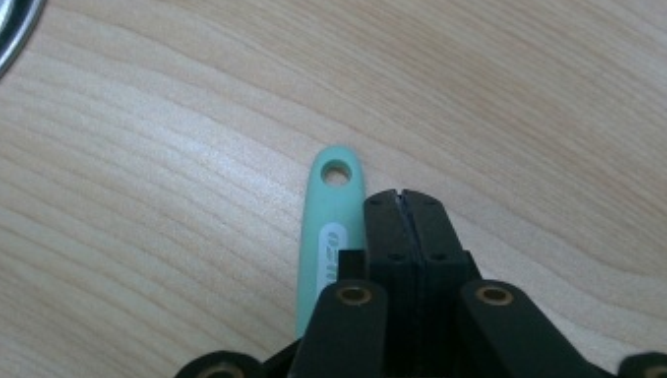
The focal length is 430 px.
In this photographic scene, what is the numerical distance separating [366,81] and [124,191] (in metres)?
0.075

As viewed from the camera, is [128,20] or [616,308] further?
[128,20]

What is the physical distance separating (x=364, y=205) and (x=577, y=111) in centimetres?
7.9

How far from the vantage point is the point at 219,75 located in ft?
0.429

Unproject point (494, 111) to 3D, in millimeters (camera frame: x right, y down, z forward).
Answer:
(48, -23, 125)

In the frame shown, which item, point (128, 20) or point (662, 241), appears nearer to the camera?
point (662, 241)

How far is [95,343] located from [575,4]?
17.2 cm

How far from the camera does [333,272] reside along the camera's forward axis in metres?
0.090

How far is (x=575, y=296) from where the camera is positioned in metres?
0.109

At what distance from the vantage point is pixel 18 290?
0.114 metres

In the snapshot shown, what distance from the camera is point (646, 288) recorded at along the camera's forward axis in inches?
4.28

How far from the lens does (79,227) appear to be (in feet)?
0.389

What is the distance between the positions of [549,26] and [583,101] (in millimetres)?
27

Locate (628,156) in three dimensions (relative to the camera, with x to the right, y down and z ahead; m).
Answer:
(0.087, -0.010, 0.120)

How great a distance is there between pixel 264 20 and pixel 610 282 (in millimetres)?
126

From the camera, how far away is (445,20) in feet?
0.440

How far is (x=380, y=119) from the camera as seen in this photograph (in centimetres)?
12.5

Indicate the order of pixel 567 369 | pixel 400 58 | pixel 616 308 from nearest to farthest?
pixel 567 369, pixel 616 308, pixel 400 58

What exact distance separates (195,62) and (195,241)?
0.055m

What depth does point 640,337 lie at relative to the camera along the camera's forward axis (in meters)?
0.105

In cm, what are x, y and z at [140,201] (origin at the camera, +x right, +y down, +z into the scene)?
(-5.2, 0.4, 12.0)

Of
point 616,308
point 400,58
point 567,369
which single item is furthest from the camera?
point 400,58
